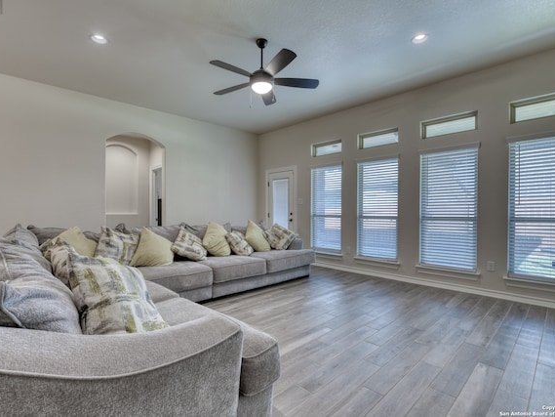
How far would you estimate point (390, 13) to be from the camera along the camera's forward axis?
2.68 meters

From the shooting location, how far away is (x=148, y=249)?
3.17 meters

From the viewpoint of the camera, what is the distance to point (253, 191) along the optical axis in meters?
6.94

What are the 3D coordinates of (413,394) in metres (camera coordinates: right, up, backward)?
(0.84, -1.15, -1.75)

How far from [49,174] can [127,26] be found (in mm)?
2695

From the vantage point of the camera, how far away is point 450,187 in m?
4.11

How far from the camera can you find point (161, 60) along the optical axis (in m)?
3.47

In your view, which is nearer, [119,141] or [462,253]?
[462,253]

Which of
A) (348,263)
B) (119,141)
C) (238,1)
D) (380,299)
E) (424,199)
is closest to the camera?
(238,1)

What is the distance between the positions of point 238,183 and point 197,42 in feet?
12.2

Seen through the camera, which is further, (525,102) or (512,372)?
(525,102)

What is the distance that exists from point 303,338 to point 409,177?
321 cm

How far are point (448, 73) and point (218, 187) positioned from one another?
457 centimetres

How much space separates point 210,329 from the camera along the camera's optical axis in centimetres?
92

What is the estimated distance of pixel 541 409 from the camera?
64.8 inches

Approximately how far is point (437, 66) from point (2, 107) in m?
5.98

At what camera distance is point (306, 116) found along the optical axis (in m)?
5.72

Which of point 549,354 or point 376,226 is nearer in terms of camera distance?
point 549,354

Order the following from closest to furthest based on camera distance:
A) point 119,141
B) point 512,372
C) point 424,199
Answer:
point 512,372 → point 424,199 → point 119,141

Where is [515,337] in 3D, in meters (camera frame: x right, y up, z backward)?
(2.12, -1.15, -2.52)

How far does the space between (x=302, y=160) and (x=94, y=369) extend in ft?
18.6

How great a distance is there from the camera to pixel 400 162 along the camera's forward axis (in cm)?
456

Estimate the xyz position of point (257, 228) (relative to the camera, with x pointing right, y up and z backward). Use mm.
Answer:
(-344, -324, -4599)
